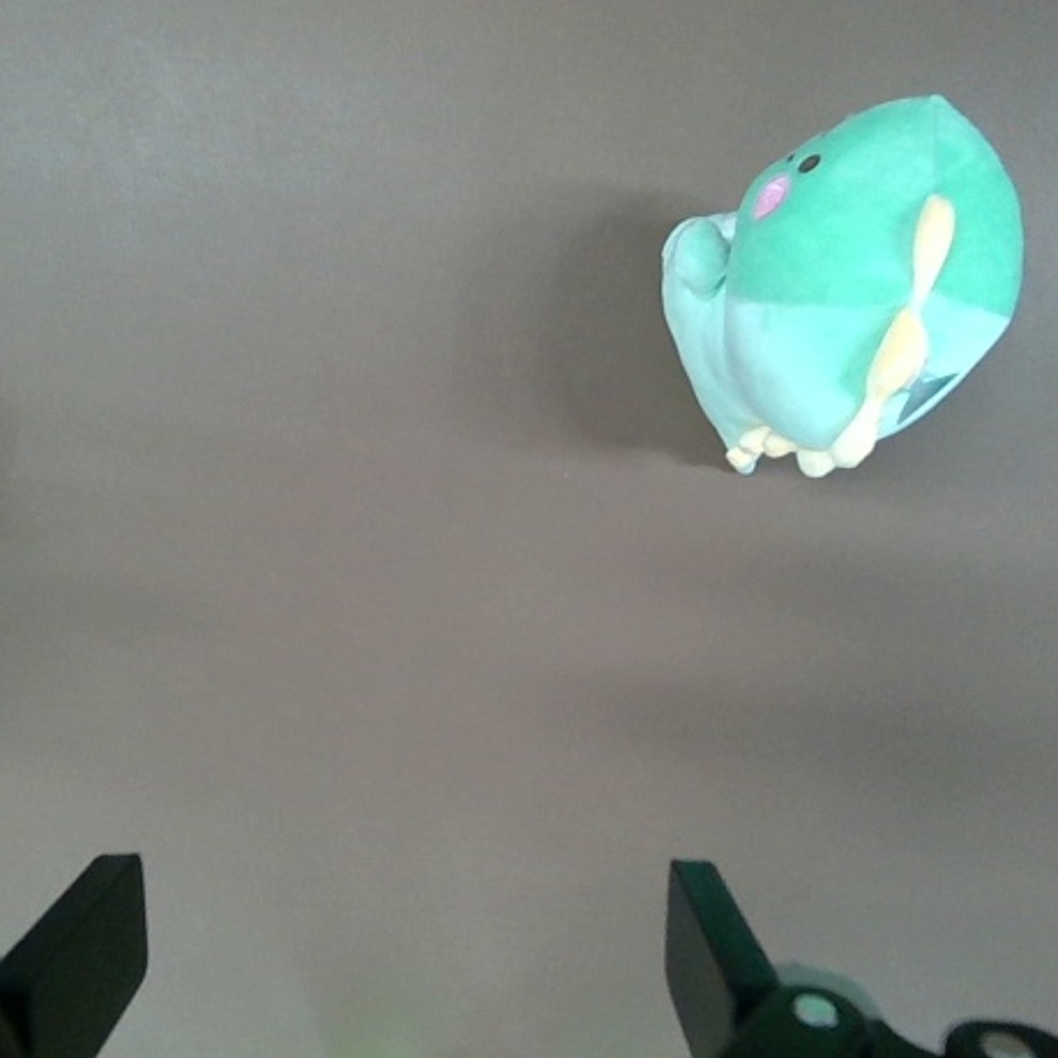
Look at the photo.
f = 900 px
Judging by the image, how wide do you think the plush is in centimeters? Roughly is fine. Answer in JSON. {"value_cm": 11}
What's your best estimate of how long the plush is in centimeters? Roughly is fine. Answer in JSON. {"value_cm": 17}
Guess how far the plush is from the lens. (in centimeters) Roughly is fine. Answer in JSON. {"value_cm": 32}
